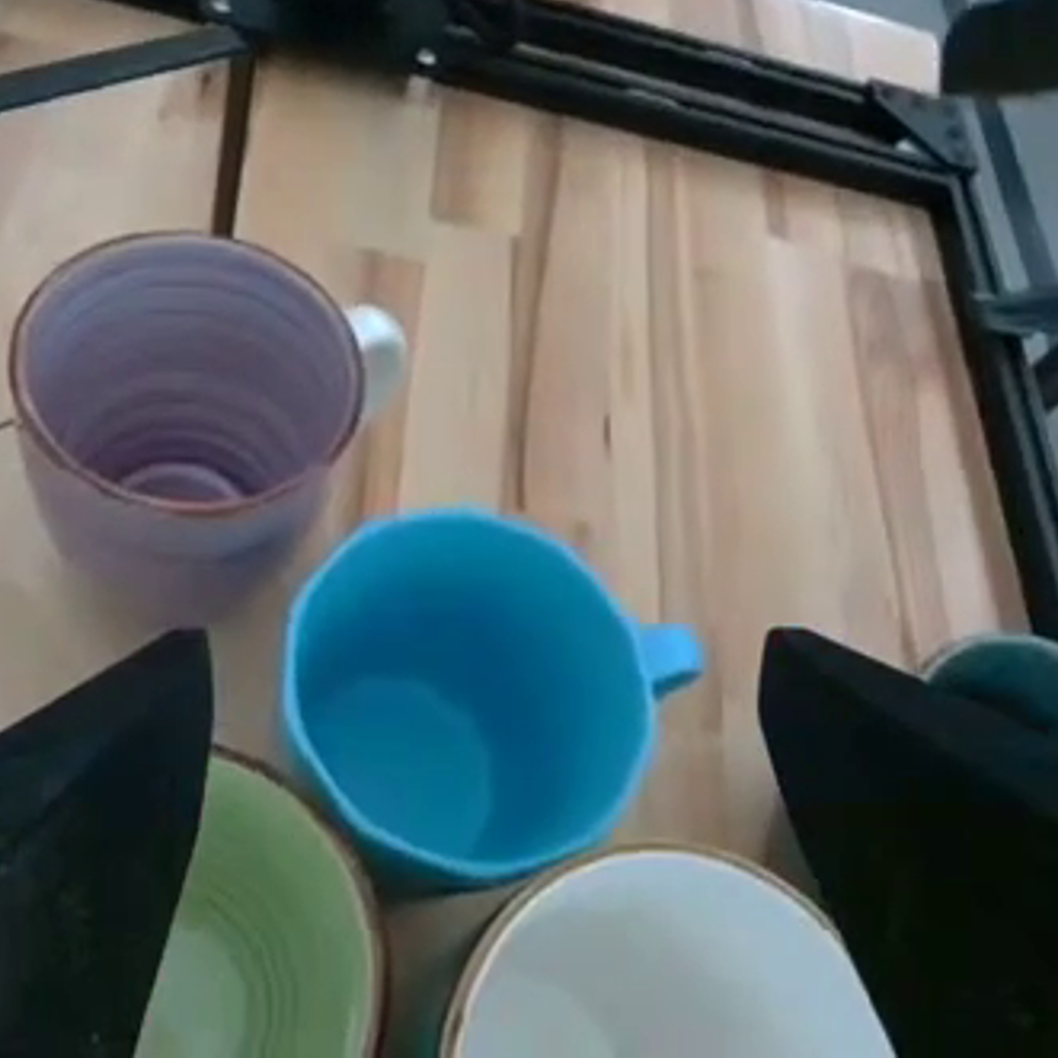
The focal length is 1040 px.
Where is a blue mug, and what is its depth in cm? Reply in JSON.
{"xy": [458, 692], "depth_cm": 32.4}
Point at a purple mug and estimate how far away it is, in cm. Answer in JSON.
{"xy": [186, 404], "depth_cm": 32.7}
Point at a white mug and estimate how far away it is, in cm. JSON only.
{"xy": [669, 963], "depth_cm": 20.3}
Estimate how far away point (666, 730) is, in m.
0.40
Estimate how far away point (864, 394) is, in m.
0.52
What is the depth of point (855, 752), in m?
0.09
